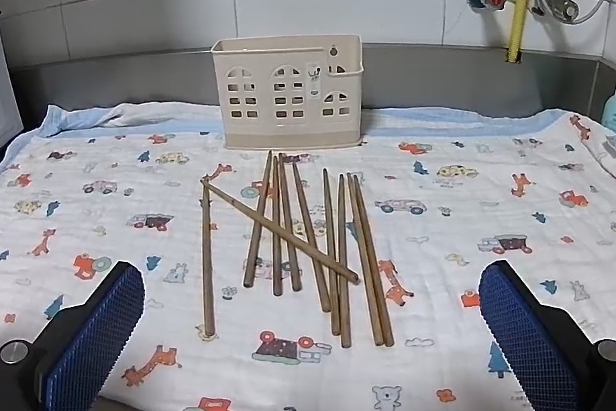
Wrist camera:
Query: Give me the width of the beige holder, please.
Result: 18.7 cm.
Query: Camera-wise, the beige holder or the printed cloth, which is closer?
Result: The printed cloth.
